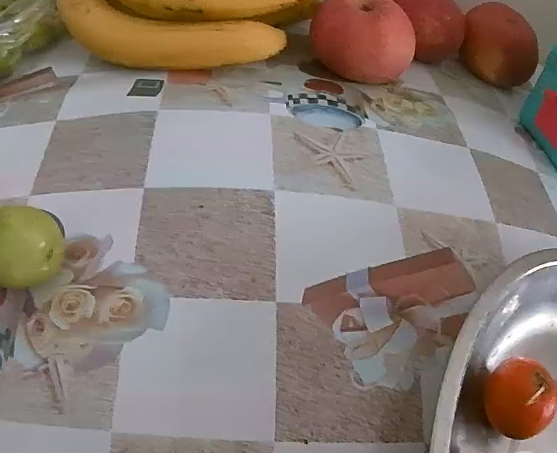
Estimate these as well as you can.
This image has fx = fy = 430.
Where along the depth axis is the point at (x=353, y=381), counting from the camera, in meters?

Its depth is about 0.17 m.

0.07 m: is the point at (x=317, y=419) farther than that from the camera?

Yes.

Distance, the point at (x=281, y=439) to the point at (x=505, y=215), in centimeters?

Roughly 19 cm.

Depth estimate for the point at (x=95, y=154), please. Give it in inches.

It's 9 in away.

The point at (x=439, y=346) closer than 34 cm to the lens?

Yes.

